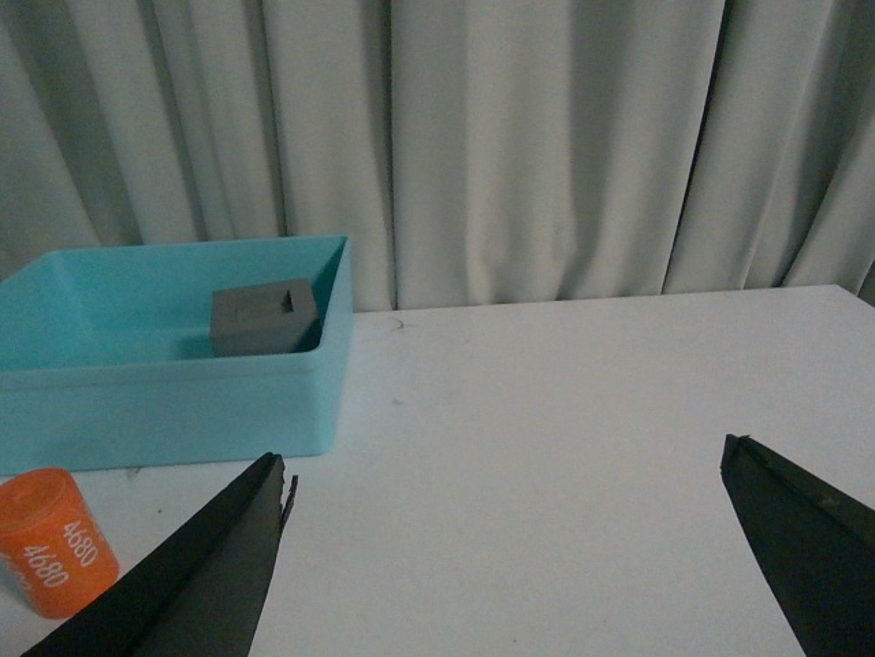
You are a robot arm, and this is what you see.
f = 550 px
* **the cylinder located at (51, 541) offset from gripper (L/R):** left by 22.1 cm
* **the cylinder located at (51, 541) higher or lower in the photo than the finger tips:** lower
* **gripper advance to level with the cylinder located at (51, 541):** 12.3 cm
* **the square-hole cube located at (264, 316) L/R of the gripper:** left
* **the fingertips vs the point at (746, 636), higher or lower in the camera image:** higher
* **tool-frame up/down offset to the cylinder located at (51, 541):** down by 17.6 cm
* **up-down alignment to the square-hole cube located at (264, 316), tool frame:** down by 15.1 cm
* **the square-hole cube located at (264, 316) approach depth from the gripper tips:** 33.6 cm
